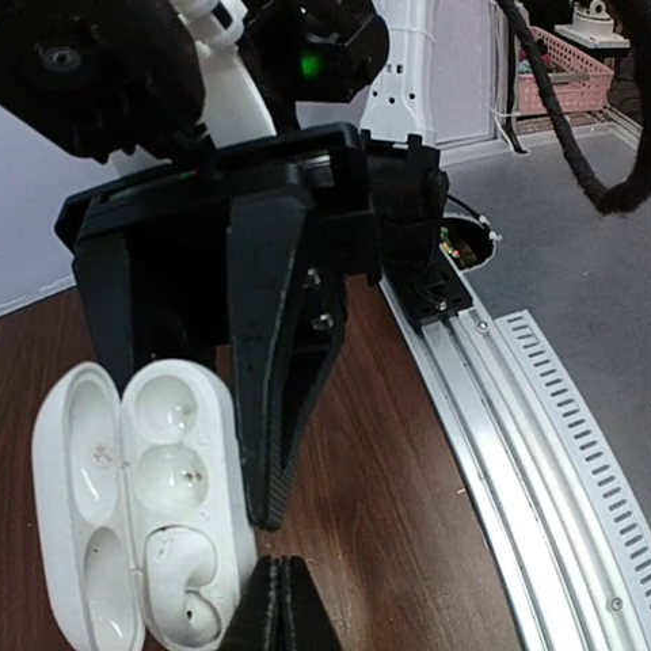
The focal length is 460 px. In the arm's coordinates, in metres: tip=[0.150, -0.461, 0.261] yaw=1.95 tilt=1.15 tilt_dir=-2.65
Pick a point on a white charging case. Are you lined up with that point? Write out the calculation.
White charging case: pixel (145, 532)
Spot straight below the gripper: (370, 634)
Error right in the image ≈ -0.023 m
Error up in the image ≈ 0.005 m
Image right, in the arm's axes = (cos(yaw), sin(yaw)) = (cos(1.95), sin(1.95)) = (-0.370, 0.929)
Image up, in the arm's axes = (-sin(yaw), cos(yaw)) = (-0.929, -0.370)
Move = error right * image right + error up * image up = -0.023 * (-0.370, 0.929) + 0.005 * (-0.929, -0.370) = (0.004, -0.023) m
Target = tip + move = (0.150, -0.461) + (0.004, -0.023) = (0.154, -0.484) m
Distance to move = sqrt(0.004^2 + (-0.023)^2) = 0.023 m
Lined up (within 0.02 m)? 0.023 >= 0.02, so no
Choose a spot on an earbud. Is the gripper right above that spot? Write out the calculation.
Earbud: pixel (181, 555)
Spot straight below the gripper: (370, 634)
Error right in the image ≈ -0.014 m
Error up in the image ≈ 0.000 m
Image right, in the arm's axes = (cos(yaw), sin(yaw)) = (cos(1.95), sin(1.95)) = (-0.370, 0.929)
Image up, in the arm's axes = (-sin(yaw), cos(yaw)) = (-0.929, -0.370)
Move = error right * image right + error up * image up = -0.014 * (-0.370, 0.929) + 0.000 * (-0.929, -0.370) = (0.005, -0.013) m
Target = tip + move = (0.150, -0.461) + (0.005, -0.013) = (0.155, -0.474) m
Distance to move = sqrt(0.005^2 + (-0.013)^2) = 0.014 m
Lined up (within 0.02 m)? 0.014 < 0.02, so yes
